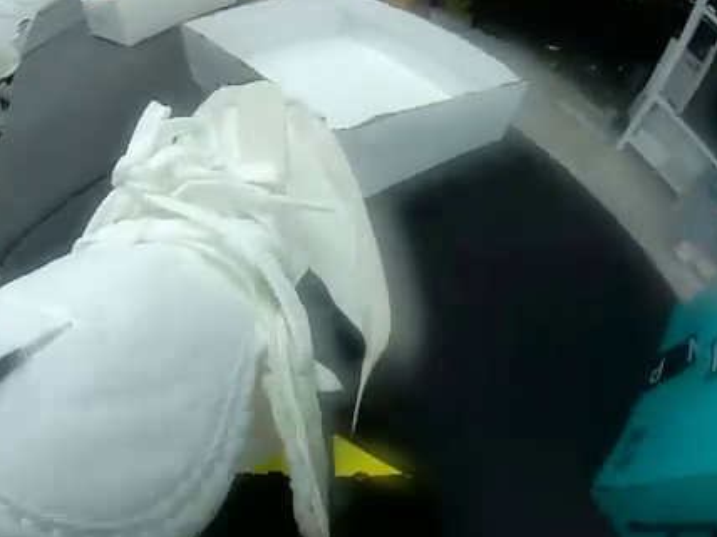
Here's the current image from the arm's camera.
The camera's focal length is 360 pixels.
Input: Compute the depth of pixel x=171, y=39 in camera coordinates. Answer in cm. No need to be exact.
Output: 57 cm
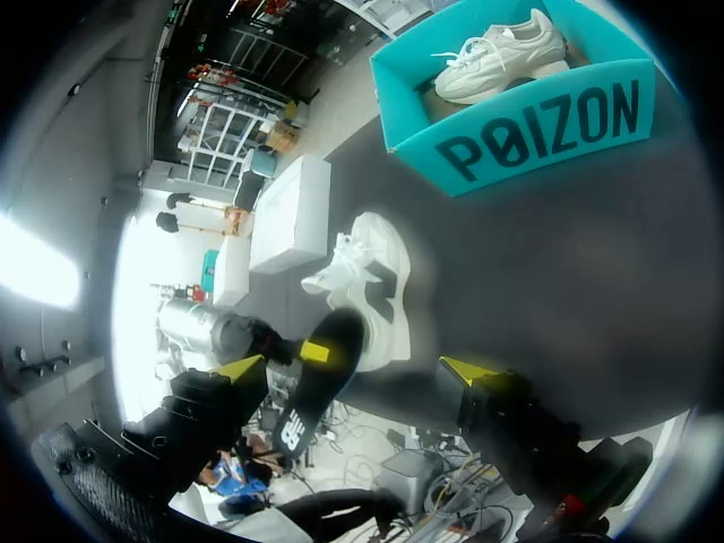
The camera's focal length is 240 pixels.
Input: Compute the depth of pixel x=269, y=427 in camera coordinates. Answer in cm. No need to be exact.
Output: 170 cm
